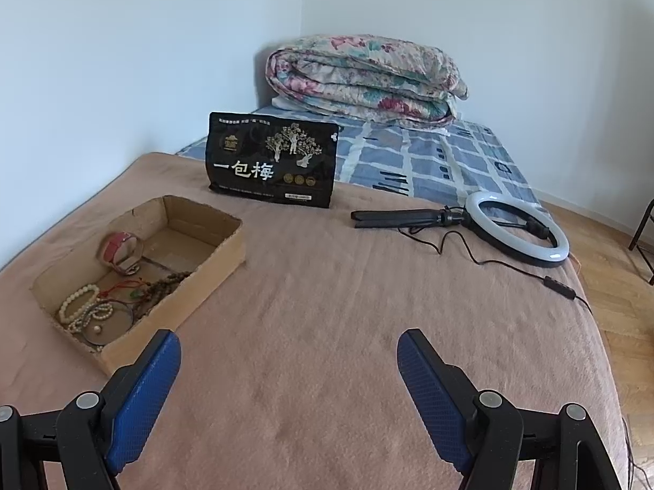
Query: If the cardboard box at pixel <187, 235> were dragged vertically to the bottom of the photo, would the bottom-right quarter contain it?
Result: no
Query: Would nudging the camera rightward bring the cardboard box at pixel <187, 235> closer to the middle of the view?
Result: no
